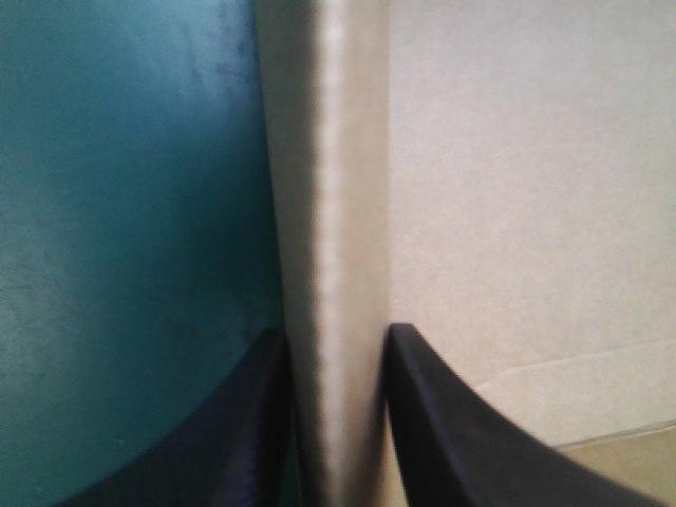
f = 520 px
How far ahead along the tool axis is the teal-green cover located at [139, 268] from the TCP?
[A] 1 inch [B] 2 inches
B

